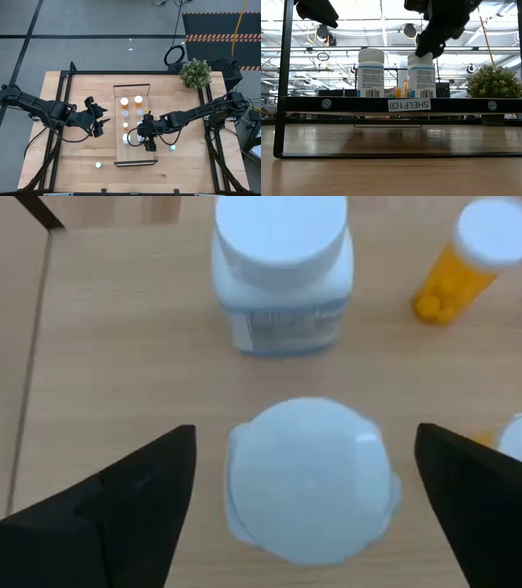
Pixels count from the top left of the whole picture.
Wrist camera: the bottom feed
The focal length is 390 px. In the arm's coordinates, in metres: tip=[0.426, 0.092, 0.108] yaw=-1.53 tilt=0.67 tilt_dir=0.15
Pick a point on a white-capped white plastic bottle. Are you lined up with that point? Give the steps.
White-capped white plastic bottle: pixel (305, 479)
Where the gripper would land, going straight down: (306, 439)
Offset right in the picture: about 0.000 m
Offset up in the picture: about -0.012 m
Picture right, in the arm's axes = (cos(yaw), sin(yaw)) = (cos(-1.53), sin(-1.53)) = (0.041, -0.999)
Picture up, in the arm's axes = (-sin(yaw), cos(yaw)) = (0.999, 0.041)
Move = offset right * picture right + offset up * picture up = 0.000 * (0.041, -0.999) + (-0.012) * (0.999, 0.041) = (-0.012, 0.000) m
Goal = tip + move = (0.426, 0.092) + (-0.012, 0.000) = (0.414, 0.092) m
Distance to move = sqrt((-0.012)^2 + 0.000^2) = 0.012 m
Lined up (within 0.02 m)? 0.012 < 0.02, so yes
